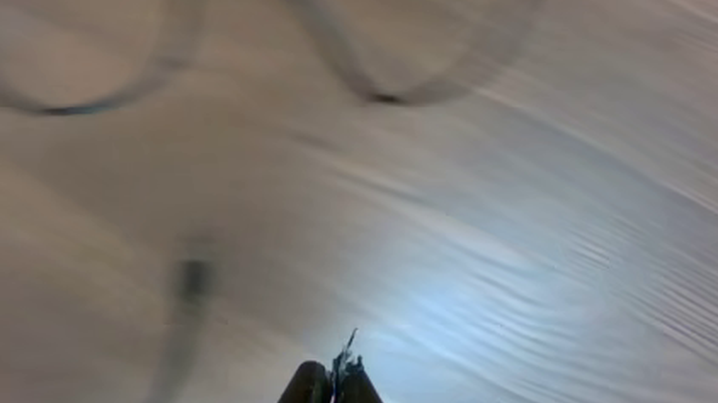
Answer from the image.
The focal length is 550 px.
Can you tell how far the spot at (271, 203) is from the camera?
0.360 m

Can you tell how far the spot at (523, 388) is from the camera?
0.358 m

Can you tell how far the spot at (616, 121) is from the camera?
0.382 m

Can you tell how far the spot at (11, 274) is from the camera?
0.344 m

Can you tell how far the spot at (281, 247) is from the camera?
0.357 m

Can you tell how far the spot at (85, 89) is from the camera?
0.360 m

So how far away from us is the spot at (642, 289) in this picture?
0.370 m

